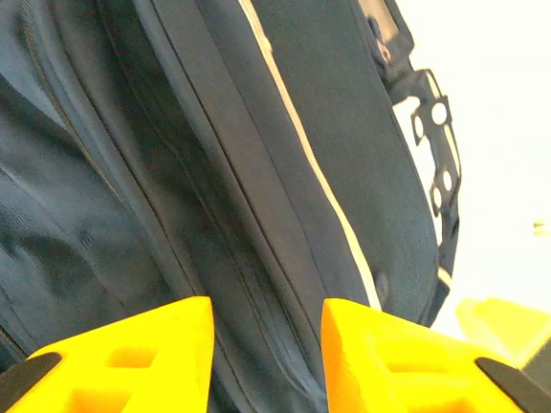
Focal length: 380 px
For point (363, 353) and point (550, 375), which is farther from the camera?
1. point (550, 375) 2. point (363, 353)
1.
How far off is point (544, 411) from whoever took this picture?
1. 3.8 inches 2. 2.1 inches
2.
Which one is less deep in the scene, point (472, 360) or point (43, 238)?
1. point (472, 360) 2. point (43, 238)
1.
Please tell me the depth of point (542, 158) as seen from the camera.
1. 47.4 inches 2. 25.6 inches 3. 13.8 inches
2.
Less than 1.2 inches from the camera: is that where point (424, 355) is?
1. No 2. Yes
1.
